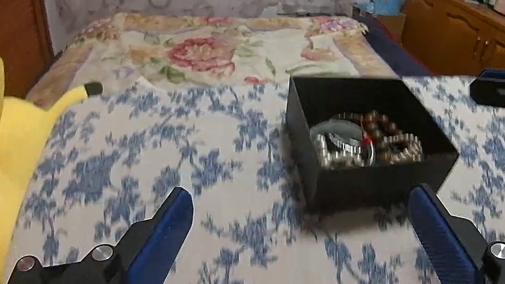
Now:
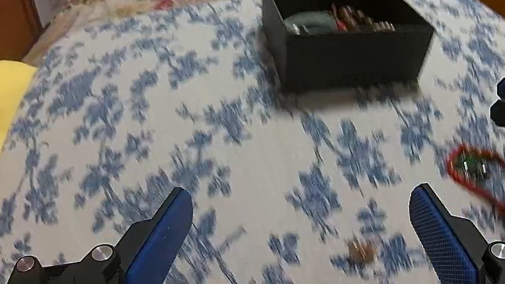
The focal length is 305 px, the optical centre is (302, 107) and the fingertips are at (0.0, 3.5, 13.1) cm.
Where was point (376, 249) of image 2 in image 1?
out of view
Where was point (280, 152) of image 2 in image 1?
[304, 277]
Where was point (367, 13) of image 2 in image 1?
[392, 118]
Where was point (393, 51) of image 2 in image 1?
[417, 178]
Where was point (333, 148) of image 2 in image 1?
[354, 274]
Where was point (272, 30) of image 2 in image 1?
[297, 137]
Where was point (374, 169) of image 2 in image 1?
out of view
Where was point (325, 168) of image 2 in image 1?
out of view
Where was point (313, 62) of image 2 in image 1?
[340, 190]
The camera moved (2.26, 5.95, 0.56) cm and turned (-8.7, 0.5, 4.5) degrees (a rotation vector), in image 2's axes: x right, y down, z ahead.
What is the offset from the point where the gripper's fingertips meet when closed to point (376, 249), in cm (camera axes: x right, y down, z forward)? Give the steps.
Same point in image 1: out of view, so can't triangulate
Depth ≈ 15.4 cm
Right of the camera ≈ 4.2 cm
Down from the camera ≈ 7.9 cm
From the fingertips = (right, down, depth) - fingertips = (4.2, 7.9, 15.4) - (0.0, 3.5, 13.1) = (4.2, 4.4, 2.3) cm
Between the fingers? no
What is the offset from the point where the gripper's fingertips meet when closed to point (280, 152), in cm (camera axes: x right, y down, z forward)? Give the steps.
Same point in image 1: (304, 277)
Lens distortion: too large to triangulate
Depth ≈ 20.1 cm
Right of the camera = (x - centre x) * depth / focal length = (280 - 302) * 20.1 / 305 = -1.4 cm
Down from the camera = (y - centre y) * depth / focal length = (152 - 107) * 20.1 / 305 = 3.0 cm
From the fingertips = (right, down, depth) - fingertips = (-1.4, 3.0, 20.1) - (0.0, 3.5, 13.1) = (-1.4, -0.5, 7.0) cm
Between the fingers? no
